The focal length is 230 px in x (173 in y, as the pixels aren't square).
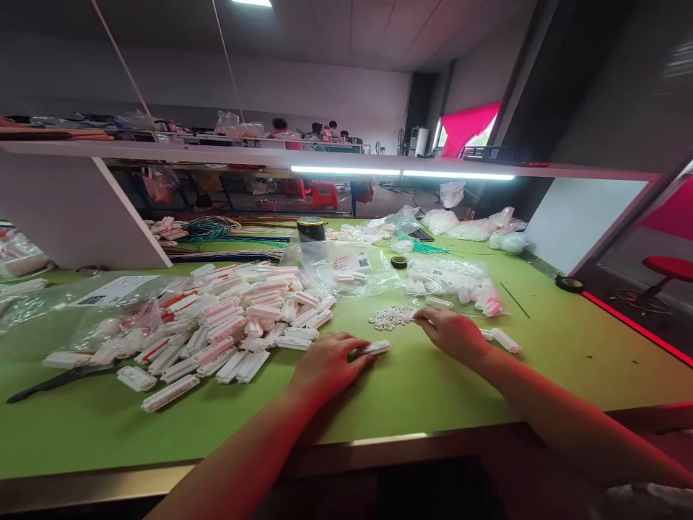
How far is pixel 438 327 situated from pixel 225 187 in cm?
353.7

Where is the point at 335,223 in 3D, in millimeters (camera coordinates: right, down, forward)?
(-40, -204, 995)

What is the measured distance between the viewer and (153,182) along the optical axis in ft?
7.184

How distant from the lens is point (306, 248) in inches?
22.90

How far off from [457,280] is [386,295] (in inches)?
6.74

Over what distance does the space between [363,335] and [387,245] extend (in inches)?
16.27

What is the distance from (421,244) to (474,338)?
50.0 cm

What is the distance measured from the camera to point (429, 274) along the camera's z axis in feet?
1.691

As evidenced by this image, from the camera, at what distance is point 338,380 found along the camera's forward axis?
0.305 metres

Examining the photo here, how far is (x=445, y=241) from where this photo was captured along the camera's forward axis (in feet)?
2.671

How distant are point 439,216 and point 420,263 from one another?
16.75 inches

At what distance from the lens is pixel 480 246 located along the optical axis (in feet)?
2.565

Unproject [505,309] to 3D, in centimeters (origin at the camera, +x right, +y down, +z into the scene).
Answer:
(34.7, 14.4, 46.9)

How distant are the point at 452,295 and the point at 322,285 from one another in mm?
303

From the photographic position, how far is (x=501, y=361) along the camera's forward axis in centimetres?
28.7

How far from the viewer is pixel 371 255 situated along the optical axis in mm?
617

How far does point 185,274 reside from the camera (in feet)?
2.115

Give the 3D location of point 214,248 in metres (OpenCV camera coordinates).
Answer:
(-0.387, -0.046, 0.770)
